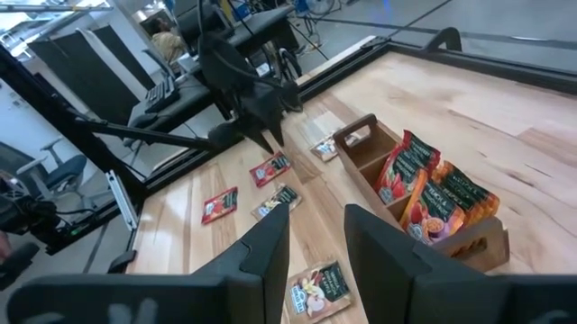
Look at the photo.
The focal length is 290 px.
Q: Quick one: depth of the surface at (392, 29)? Round it.
A: Roughly 321 cm.
Q: Work out how far the surface at (461, 239) is from the camera's viewpoint. Round it.
A: Roughly 24 cm.
Q: Is it the case that the wooden box at (361, 143) is closer to the camera than the surface at (386, 176)? (Y/N)
A: N.
Q: camera to the surface at (501, 22) distance pls
Round it.
A: Roughly 236 cm.
Q: Which is farther from the spot the photo was taken from, the surface at (423, 197) or the surface at (295, 285)?
A: The surface at (295, 285).
Q: Looking at this photo, what's the depth of the surface at (85, 253)? Round it.
A: Roughly 67 cm.
Q: Can you estimate how far the surface at (461, 239) is from the wooden box at (361, 143)? Round it.
A: Roughly 23 cm.
